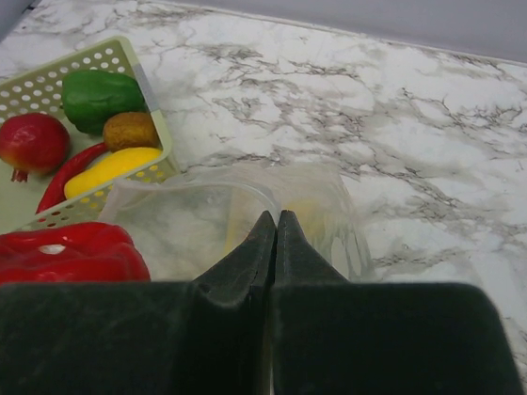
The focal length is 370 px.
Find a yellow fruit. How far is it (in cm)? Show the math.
Location: (121, 162)
Endpoints: (64, 189), (151, 148)
Apparent size = √((151 − 64)² + (189 − 148)²) = 96 px
Real size ≈ 10.6 cm
Distance from the camera = focal length × real size / apparent size = 370 × 10.6 / 96 = 40.9 cm
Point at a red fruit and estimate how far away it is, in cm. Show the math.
Location: (32, 140)
Endpoints: (22, 115), (43, 174)
Apparent size = √((43 − 22)² + (174 − 115)²) = 63 px
Real size ≈ 7.2 cm
Distance from the camera = focal length × real size / apparent size = 370 × 7.2 / 63 = 42.3 cm
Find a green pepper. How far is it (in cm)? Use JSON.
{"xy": [95, 94], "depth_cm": 43.8}
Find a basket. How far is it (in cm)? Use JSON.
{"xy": [34, 91], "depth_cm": 45.7}
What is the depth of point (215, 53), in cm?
55.1
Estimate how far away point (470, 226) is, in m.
0.396
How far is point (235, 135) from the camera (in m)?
0.477
